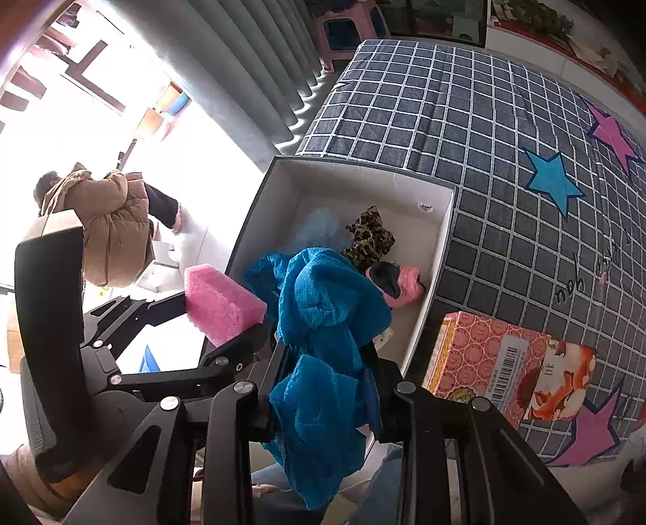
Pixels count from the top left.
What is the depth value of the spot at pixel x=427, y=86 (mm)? Roughly 323 mm from the viewpoint.
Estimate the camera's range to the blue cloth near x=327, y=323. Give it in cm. Approximately 9.6 cm.
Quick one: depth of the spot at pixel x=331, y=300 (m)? I'd estimate 0.098 m.
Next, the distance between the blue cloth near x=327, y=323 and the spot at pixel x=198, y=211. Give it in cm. 130.6 cm
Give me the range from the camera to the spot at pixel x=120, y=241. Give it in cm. Approximately 77.5 cm.
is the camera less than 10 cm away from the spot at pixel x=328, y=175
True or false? False
